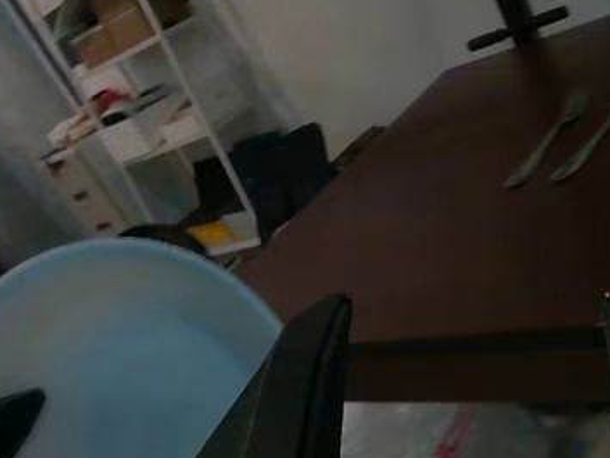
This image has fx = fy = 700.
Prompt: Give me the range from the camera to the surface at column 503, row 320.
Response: 39 centimeters

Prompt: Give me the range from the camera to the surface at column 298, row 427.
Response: 8 centimeters

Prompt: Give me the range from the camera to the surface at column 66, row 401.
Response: 29 centimeters

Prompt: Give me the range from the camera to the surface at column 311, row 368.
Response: 8 centimeters

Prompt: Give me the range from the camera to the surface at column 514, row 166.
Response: 57 centimeters

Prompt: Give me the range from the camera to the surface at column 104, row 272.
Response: 25 centimeters

